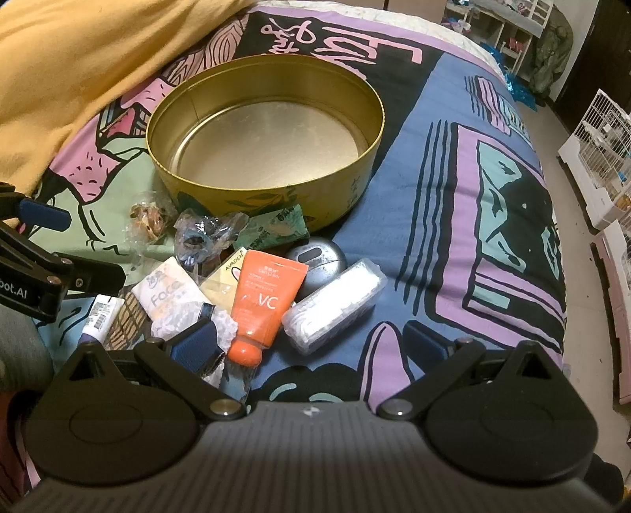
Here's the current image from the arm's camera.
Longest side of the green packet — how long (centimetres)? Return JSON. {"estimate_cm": 6}
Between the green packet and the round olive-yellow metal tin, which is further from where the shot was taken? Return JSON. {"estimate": "round olive-yellow metal tin"}
